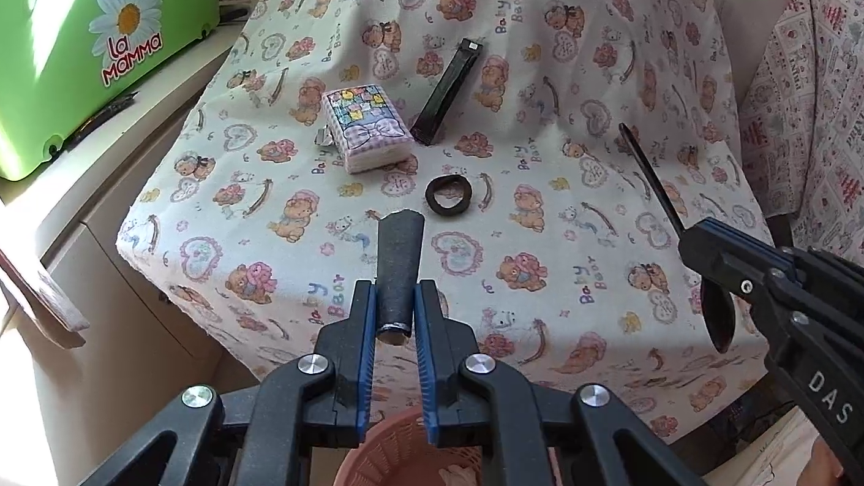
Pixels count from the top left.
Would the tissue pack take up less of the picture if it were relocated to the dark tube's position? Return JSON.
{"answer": "no"}
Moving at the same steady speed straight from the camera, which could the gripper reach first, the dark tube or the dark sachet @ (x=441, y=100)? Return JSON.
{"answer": "the dark tube"}
